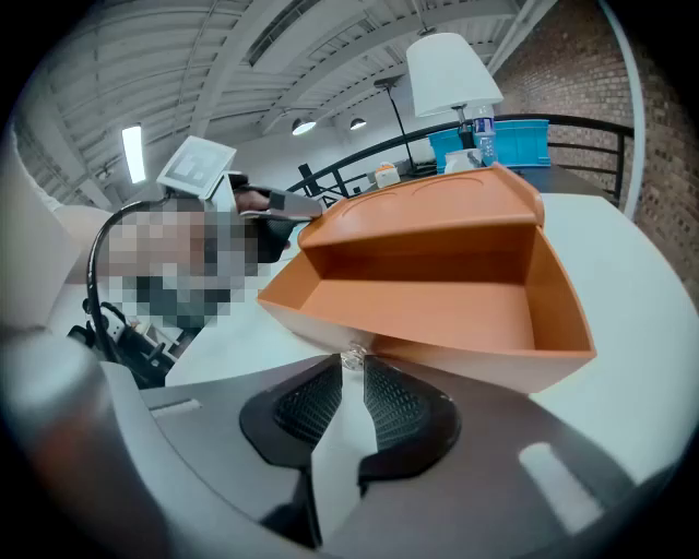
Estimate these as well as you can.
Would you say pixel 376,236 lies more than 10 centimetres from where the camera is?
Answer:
Yes
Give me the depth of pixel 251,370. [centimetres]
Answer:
About 17.5 centimetres
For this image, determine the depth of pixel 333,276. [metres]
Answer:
About 0.243 metres
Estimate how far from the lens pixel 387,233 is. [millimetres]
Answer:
About 154 millimetres
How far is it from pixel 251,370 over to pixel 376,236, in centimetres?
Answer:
About 22.1 centimetres
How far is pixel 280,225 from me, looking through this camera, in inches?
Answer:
About 7.8 inches
